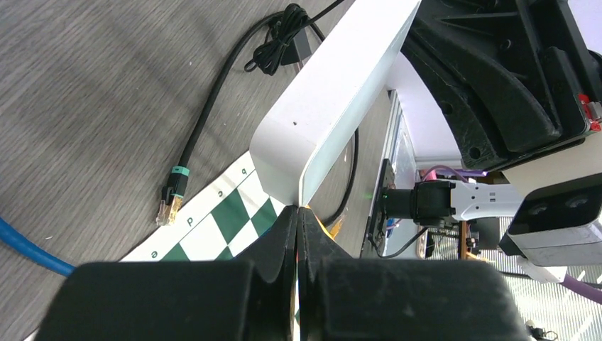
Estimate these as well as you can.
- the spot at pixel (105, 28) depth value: 8 in
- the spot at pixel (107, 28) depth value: 8 in
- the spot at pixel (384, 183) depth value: 26 in
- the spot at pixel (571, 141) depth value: 6 in
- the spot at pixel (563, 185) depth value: 6 in
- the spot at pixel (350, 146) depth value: 21 in
